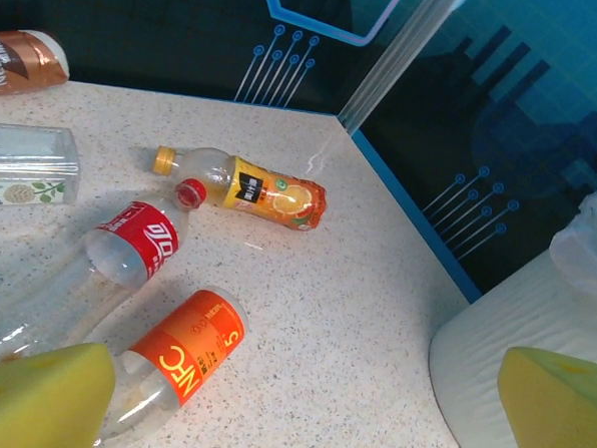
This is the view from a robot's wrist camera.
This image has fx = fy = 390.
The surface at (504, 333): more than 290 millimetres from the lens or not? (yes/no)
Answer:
Yes.
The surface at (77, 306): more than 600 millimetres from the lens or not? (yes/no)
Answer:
No.
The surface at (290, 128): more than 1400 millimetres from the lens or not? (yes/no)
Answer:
No.
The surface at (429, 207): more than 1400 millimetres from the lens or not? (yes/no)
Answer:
No.
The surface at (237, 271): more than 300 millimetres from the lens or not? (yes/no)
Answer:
Yes.
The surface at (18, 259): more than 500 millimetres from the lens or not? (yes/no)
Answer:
No.
